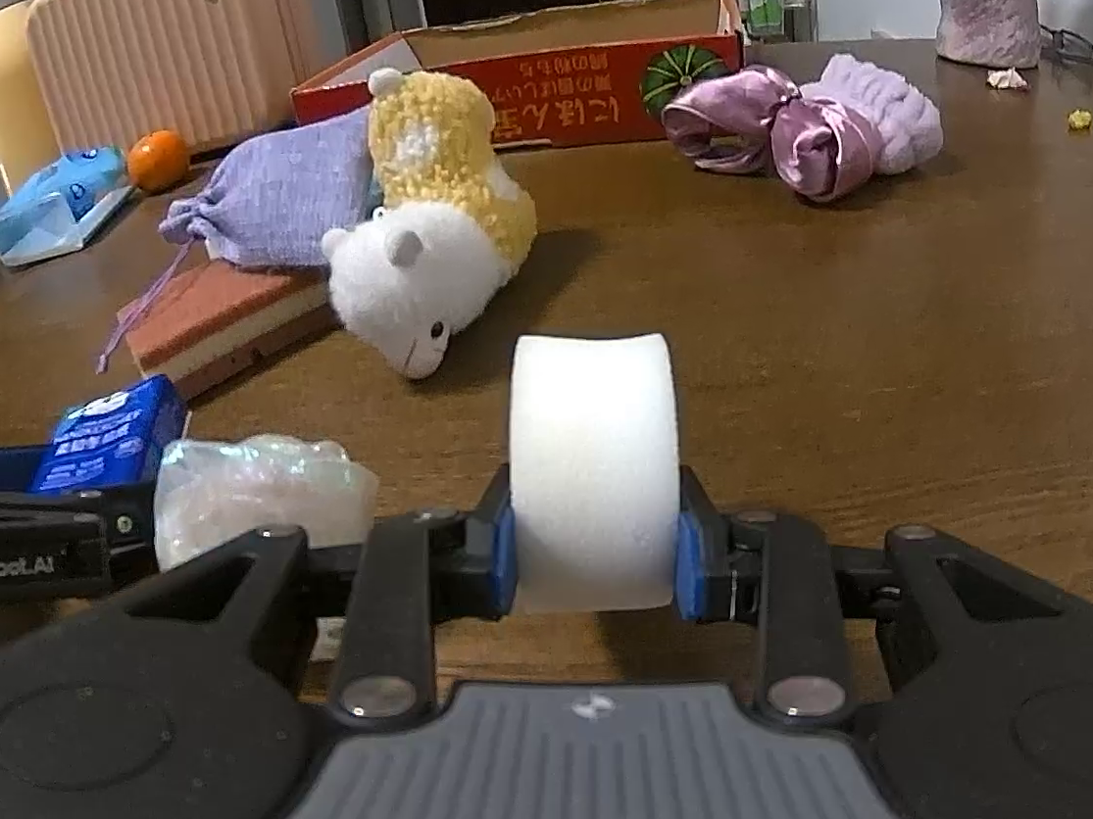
[request] For a two-finger grasp, how wide is the white round foam sponge?
[reply] 2.7 centimetres.
[request] Which one is closer to the lens, the box at pixel (570, 74) or the pink satin scrunchie, in this image?
[reply] The pink satin scrunchie.
[request] Compute the real length of the white round foam sponge.
[reply] 4.9 centimetres.
[request] Depth to the white round foam sponge, please.
[reply] 11.9 centimetres.
[request] How far apart, point to point, are the white round foam sponge at pixel (591, 428) and the pink satin scrunchie at pixel (825, 150)?
[reply] 27.8 centimetres.
